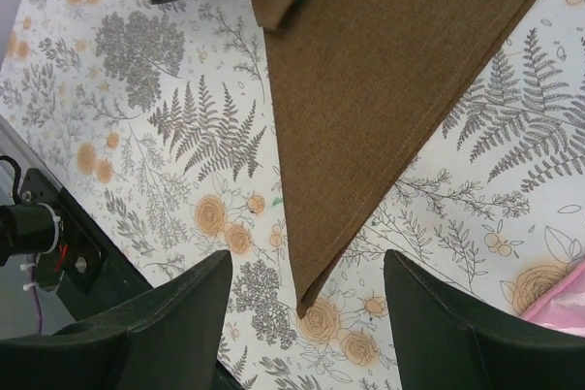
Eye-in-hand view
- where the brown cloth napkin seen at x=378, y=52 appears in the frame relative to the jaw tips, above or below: Above
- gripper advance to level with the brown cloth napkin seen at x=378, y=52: 7.8 inches
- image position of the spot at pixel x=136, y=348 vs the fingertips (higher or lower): Lower
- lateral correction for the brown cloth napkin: Right: 2.1 inches
